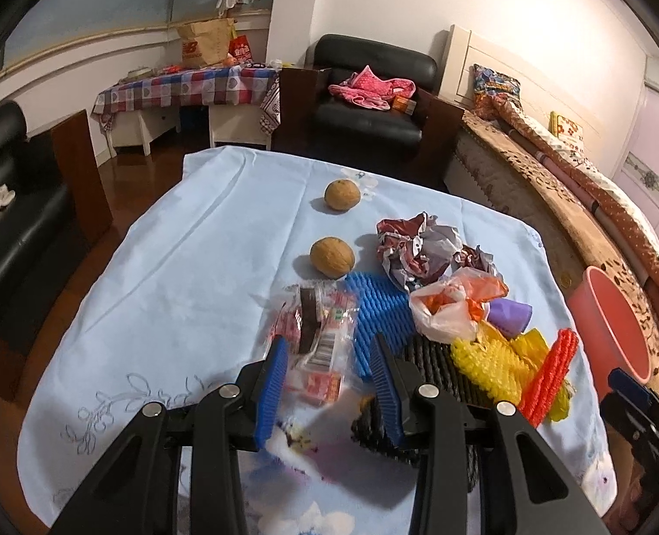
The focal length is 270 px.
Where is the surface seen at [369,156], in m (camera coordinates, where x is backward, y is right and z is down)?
(-1.252, 0.199, -0.558)

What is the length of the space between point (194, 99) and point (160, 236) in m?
1.351

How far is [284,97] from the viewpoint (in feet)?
3.545

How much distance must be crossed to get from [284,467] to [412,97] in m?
1.709

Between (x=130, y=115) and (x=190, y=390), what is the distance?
73.23 inches

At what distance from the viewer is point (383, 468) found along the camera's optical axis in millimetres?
124

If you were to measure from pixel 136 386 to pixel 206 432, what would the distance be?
12.5cm

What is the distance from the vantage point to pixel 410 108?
51.19 inches

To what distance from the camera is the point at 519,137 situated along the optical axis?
0.965 metres

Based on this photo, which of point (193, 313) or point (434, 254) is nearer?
point (193, 313)

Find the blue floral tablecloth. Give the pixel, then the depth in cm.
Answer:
(189, 264), 20.6 cm

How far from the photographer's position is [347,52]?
4.132 ft

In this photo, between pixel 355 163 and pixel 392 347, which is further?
pixel 355 163

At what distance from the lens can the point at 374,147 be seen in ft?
3.954

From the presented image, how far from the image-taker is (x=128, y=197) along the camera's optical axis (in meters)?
1.041

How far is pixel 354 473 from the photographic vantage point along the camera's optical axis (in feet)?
0.396

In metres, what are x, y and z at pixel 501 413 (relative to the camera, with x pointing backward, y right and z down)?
(-0.060, 0.053, 0.044)

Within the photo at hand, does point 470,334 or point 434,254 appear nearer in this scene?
point 470,334
